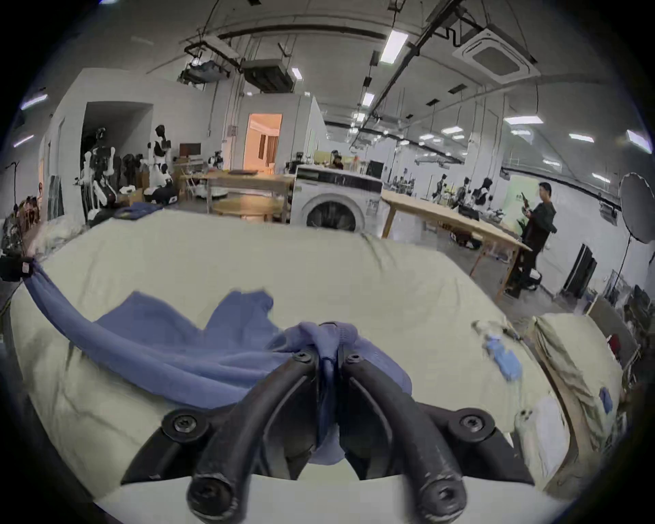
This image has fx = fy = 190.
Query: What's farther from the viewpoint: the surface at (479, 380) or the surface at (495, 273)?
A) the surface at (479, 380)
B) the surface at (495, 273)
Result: B
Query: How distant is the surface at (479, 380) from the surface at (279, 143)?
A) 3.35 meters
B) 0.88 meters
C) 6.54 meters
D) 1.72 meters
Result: C
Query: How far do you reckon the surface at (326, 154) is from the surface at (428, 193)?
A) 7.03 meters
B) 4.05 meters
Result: B
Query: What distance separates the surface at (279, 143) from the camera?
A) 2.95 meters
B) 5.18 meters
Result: B
